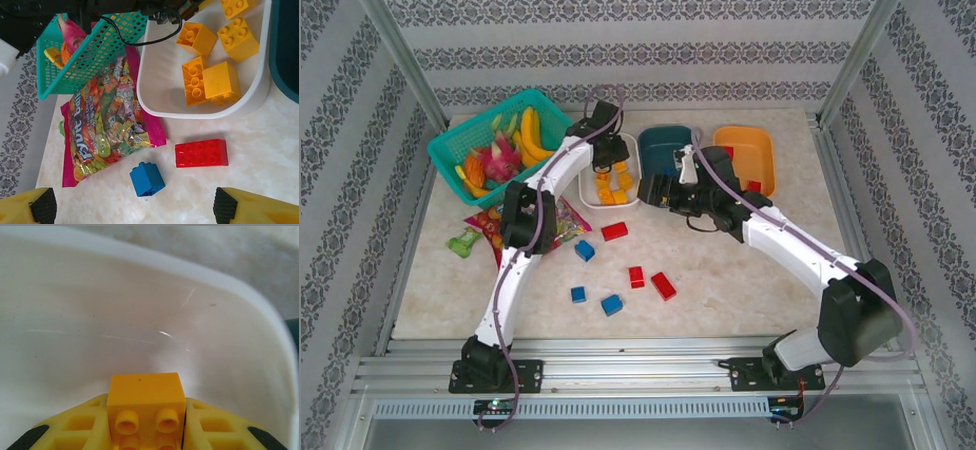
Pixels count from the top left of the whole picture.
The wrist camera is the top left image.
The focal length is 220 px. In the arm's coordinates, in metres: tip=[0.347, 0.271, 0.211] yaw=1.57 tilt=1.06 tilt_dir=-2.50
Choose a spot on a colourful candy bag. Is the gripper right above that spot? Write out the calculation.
Colourful candy bag: at (104, 125)
Spot straight below the gripper: (273, 192)
Gap right in the image ~ -0.227 m
Gap up in the image ~ 0.111 m
Image right, in the arm's axes = (cos(yaw), sin(yaw)) = (cos(1.57), sin(1.57)) = (0.001, 1.000)
Image up, in the arm's axes = (-sin(yaw), cos(yaw)) = (-1.000, 0.001)
Move = gap right * image right + gap up * image up = -0.227 * (0.001, 1.000) + 0.111 * (-1.000, 0.001) = (-0.111, -0.227) m
Target = tip + move = (0.347, 0.271) + (-0.111, -0.227) = (0.236, 0.044) m
Length of the move = sqrt((-0.111)**2 + (-0.227)**2) = 0.253 m
Lined up (within 0.02 m)? 0.253 >= 0.02, so no
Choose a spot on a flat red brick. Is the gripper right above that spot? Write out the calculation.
Flat red brick: at (201, 152)
Spot straight below the gripper: (273, 192)
Gap right in the image ~ -0.066 m
Gap up in the image ~ 0.048 m
Image right, in the arm's axes = (cos(yaw), sin(yaw)) = (cos(1.57), sin(1.57)) = (0.001, 1.000)
Image up, in the arm's axes = (-sin(yaw), cos(yaw)) = (-1.000, 0.001)
Move = gap right * image right + gap up * image up = -0.066 * (0.001, 1.000) + 0.048 * (-1.000, 0.001) = (-0.048, -0.066) m
Target = tip + move = (0.347, 0.271) + (-0.048, -0.066) = (0.299, 0.205) m
Length of the move = sqrt((-0.048)**2 + (-0.066)**2) = 0.082 m
Lined up (within 0.02 m)? 0.082 >= 0.02, so no
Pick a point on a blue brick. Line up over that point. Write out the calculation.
Blue brick: at (147, 179)
Spot straight below the gripper: (273, 192)
Gap right in the image ~ -0.146 m
Gap up in the image ~ 0.019 m
Image right, in the arm's axes = (cos(yaw), sin(yaw)) = (cos(1.57), sin(1.57)) = (0.001, 1.000)
Image up, in the arm's axes = (-sin(yaw), cos(yaw)) = (-1.000, 0.001)
Move = gap right * image right + gap up * image up = -0.146 * (0.001, 1.000) + 0.019 * (-1.000, 0.001) = (-0.019, -0.146) m
Target = tip + move = (0.347, 0.271) + (-0.019, -0.146) = (0.328, 0.125) m
Length of the move = sqrt((-0.019)**2 + (-0.146)**2) = 0.147 m
Lined up before moving (within 0.02 m)? 0.147 >= 0.02, so no
